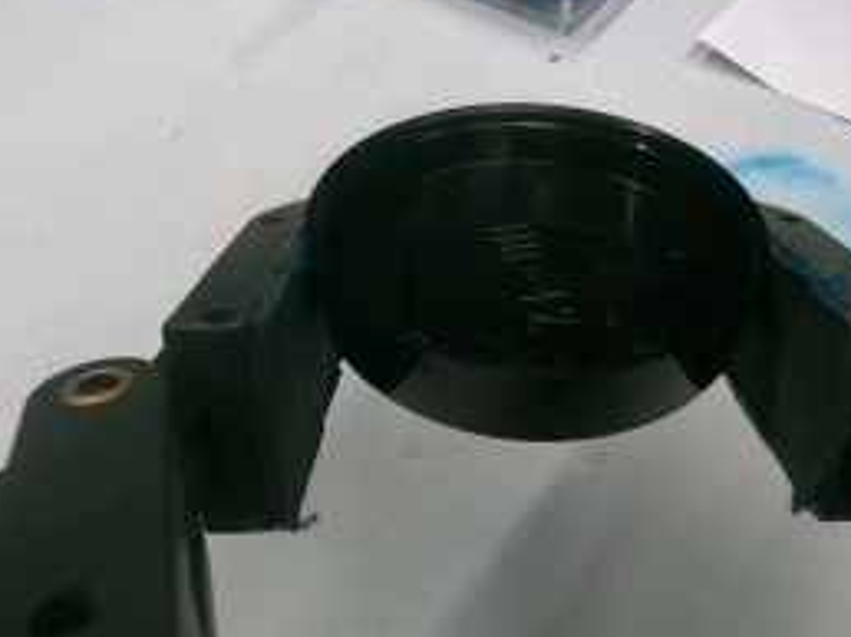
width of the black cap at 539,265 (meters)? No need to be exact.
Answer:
0.05 m
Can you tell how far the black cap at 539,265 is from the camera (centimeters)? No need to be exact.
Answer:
9 cm
